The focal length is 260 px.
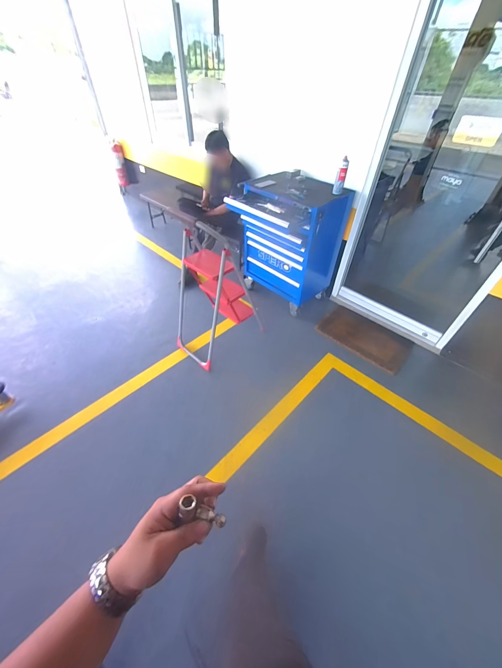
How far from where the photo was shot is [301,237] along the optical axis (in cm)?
169.8

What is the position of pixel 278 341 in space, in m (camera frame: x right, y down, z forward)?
(0.220, 0.059, 2.098)

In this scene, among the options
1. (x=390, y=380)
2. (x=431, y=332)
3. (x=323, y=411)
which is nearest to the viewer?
(x=323, y=411)

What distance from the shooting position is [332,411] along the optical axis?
176.4cm

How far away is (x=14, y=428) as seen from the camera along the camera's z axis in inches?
66.14

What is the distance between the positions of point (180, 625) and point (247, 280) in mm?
2182

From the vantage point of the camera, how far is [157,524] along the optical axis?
1.006 ft

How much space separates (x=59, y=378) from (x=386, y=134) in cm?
267.6

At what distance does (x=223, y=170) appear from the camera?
2260 millimetres

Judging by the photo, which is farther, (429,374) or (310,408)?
(429,374)

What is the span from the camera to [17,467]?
147.0 cm

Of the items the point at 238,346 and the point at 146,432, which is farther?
the point at 238,346

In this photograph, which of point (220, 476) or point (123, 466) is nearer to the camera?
point (220, 476)

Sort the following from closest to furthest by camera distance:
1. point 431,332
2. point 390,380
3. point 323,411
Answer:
point 323,411, point 431,332, point 390,380

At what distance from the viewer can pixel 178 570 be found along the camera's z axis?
3.972 ft

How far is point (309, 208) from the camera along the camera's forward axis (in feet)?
5.22

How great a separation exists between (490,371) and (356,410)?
985mm

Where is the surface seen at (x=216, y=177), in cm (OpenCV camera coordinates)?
(-31.0, -139.9, 232.0)

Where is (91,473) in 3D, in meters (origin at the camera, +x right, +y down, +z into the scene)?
(-0.943, 0.826, 1.534)

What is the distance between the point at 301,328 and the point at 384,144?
1309 millimetres

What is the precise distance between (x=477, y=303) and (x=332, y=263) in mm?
1032

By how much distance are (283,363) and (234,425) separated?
1.928 ft

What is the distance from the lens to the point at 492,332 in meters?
1.68
